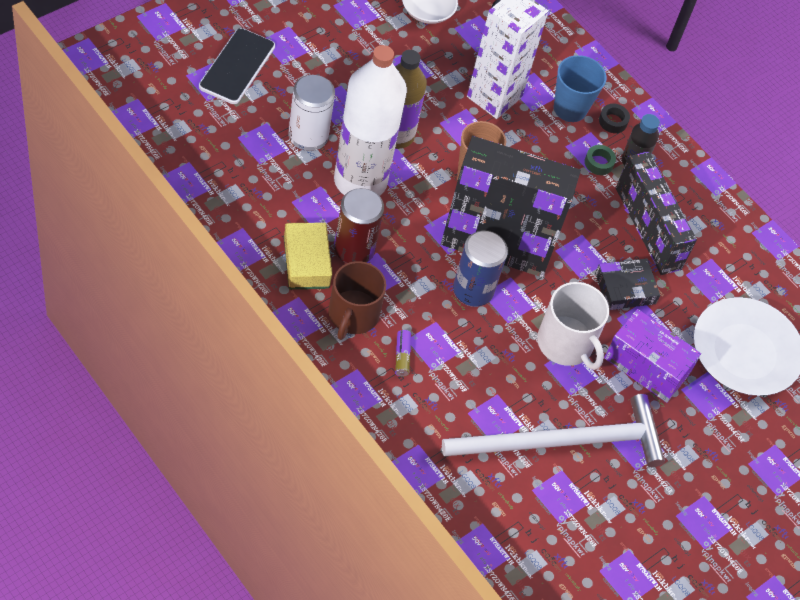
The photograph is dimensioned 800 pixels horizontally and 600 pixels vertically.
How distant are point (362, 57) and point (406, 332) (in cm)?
56.1

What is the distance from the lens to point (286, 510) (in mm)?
2625

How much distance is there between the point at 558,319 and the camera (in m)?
2.378

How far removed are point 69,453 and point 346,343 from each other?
3.206 ft

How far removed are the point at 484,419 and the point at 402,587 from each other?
0.907 feet

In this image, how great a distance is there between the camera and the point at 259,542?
9.336ft

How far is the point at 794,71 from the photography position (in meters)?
3.977

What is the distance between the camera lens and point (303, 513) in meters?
2.559

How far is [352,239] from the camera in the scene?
244.0 centimetres

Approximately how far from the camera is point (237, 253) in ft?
8.155

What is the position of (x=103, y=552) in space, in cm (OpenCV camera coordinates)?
(-57.2, 48.7, 307.5)

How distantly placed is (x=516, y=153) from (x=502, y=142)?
0.510ft

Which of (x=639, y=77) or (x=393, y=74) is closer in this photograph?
(x=393, y=74)

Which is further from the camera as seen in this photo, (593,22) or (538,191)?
(593,22)

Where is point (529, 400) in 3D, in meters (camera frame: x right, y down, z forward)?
(0.196, 0.152, 2.413)

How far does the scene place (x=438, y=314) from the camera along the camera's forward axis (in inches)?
97.39

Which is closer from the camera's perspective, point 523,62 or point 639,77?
point 523,62

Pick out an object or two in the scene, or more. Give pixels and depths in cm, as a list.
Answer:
- can (358,225): 240.7 cm
- box (511,202): 240.2 cm
